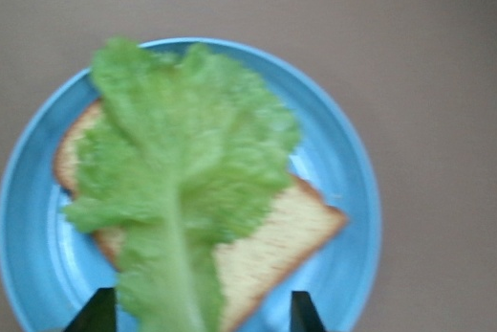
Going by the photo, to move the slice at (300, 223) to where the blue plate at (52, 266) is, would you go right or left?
Left.
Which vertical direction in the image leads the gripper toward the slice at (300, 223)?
Up.
